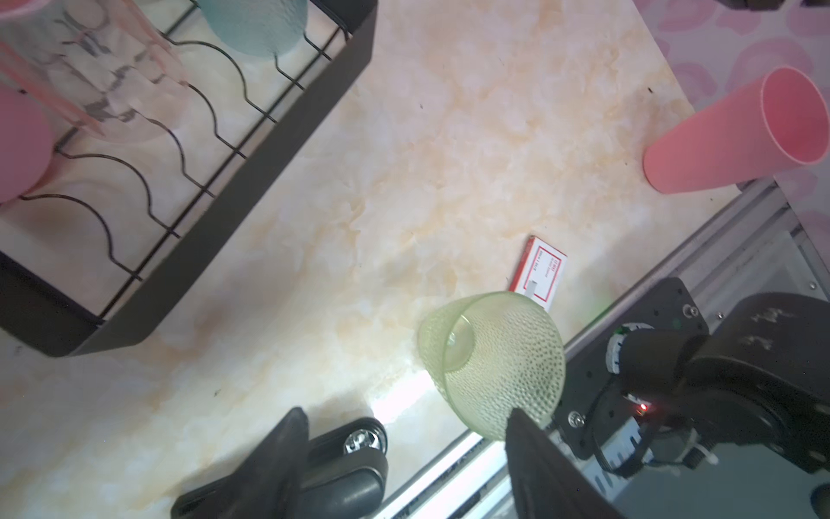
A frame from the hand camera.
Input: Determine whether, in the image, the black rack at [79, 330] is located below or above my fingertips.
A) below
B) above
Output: B
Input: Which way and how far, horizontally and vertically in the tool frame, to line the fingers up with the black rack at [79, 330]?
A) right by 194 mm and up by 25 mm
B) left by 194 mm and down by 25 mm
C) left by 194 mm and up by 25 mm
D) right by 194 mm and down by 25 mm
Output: B
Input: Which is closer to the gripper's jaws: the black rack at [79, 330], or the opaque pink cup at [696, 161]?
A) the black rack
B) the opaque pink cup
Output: A
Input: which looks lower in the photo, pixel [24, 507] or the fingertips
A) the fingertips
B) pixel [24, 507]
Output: B
